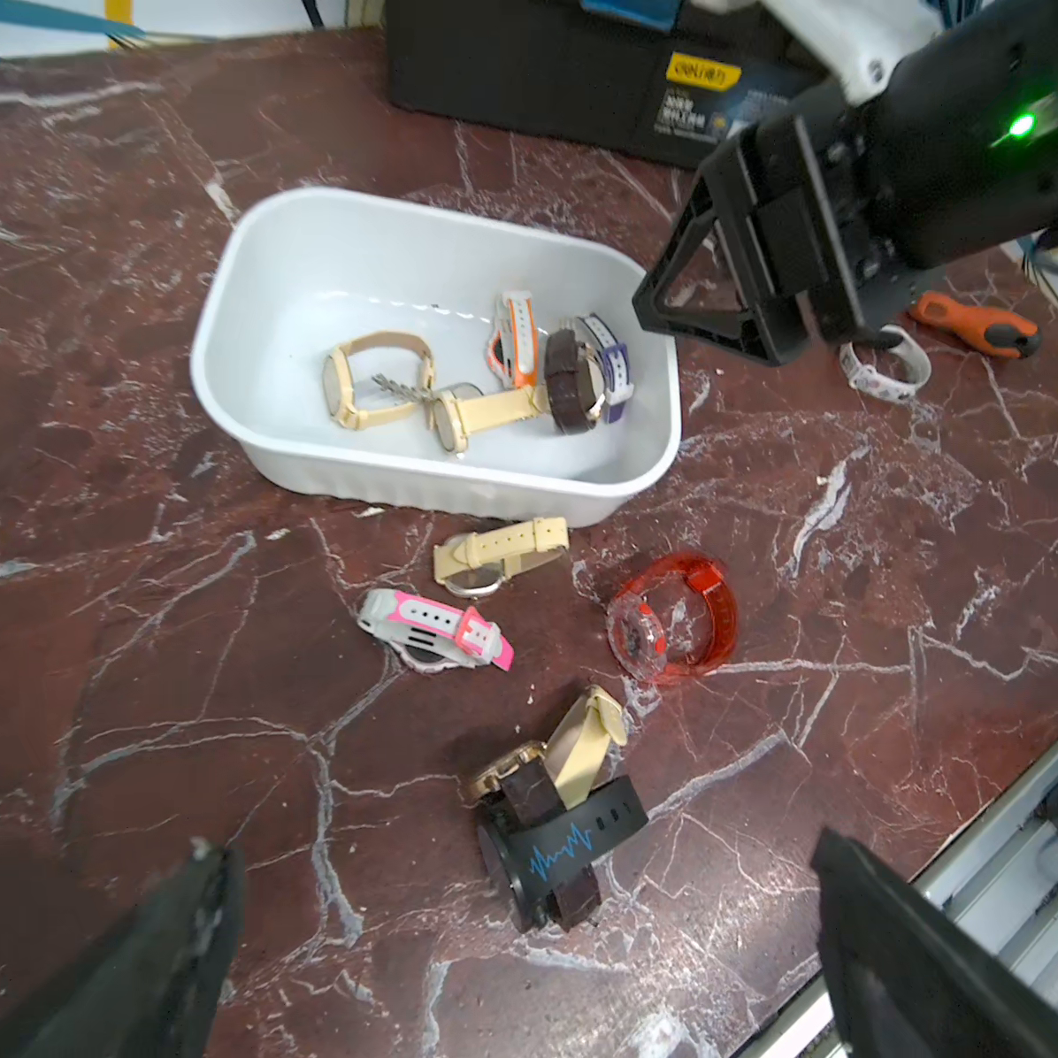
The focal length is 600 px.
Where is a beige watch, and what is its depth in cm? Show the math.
Location: (478, 562)
Endpoints: (434, 573), (568, 546)
Apparent size = sqrt((568 - 434)^2 + (573 - 546)^2) = 137 px
Real size ≈ 7.3 cm
Distance = focal length * real size / apparent size = 600 * 7.3 / 137 = 32.0 cm
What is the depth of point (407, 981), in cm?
25.3
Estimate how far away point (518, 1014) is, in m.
0.256
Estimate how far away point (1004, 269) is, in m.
0.554
